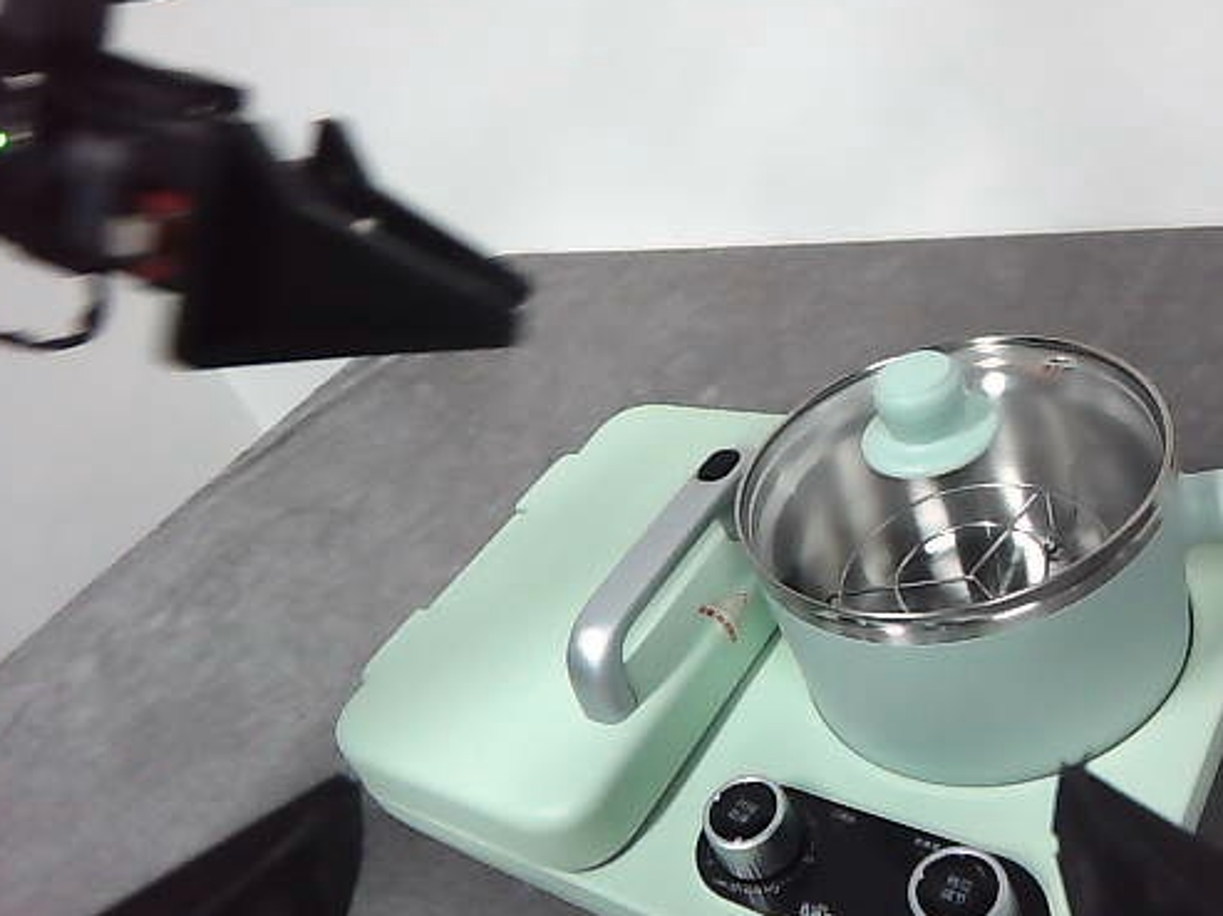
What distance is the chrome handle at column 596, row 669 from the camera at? 17.3 in.
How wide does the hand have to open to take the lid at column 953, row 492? 3.9 in.
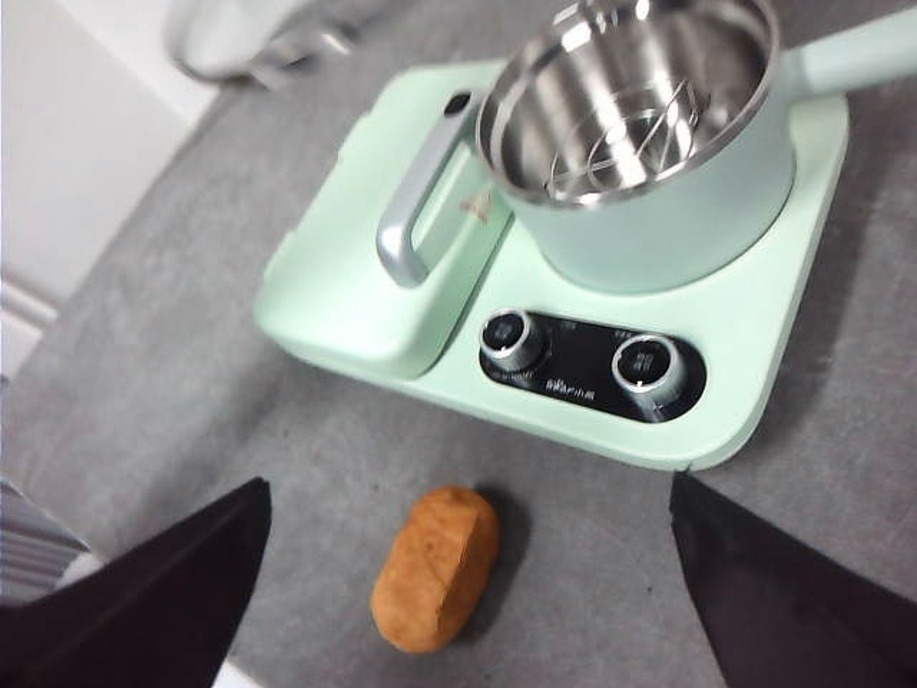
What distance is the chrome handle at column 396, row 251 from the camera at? 15.2 in.
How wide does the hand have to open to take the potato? 2.2 in.
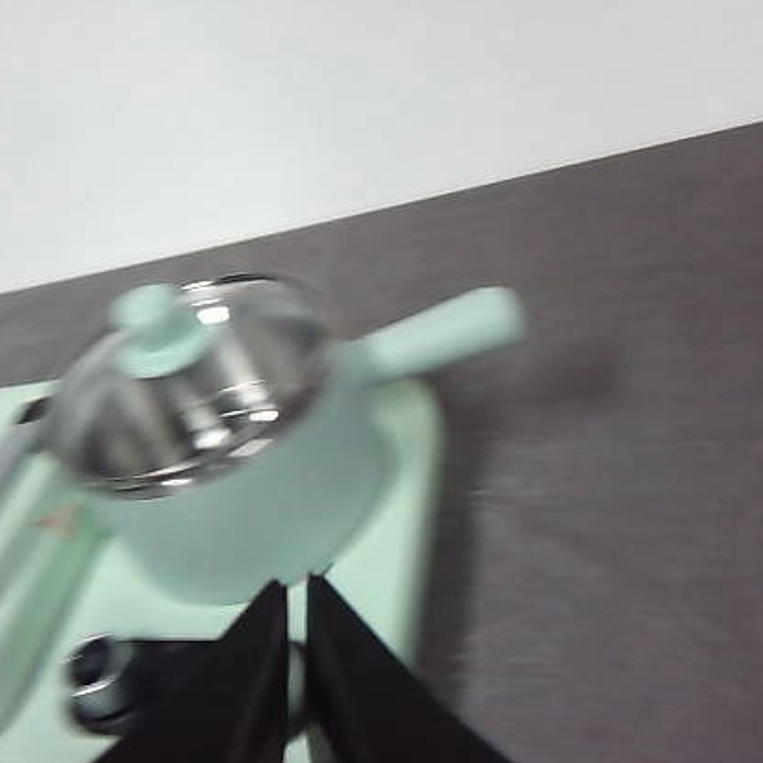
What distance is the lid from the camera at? 15.6 in.
